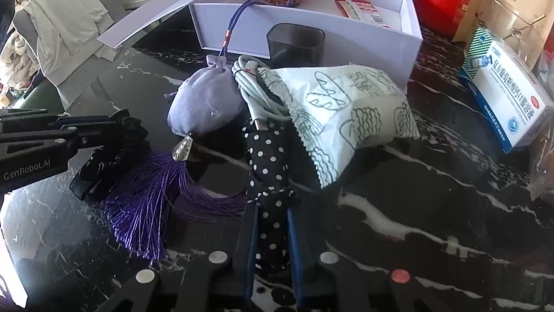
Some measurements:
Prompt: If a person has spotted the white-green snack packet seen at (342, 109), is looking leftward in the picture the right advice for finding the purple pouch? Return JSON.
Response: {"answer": "yes"}

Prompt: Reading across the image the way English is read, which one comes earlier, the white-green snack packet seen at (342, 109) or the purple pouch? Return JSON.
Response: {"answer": "the purple pouch"}

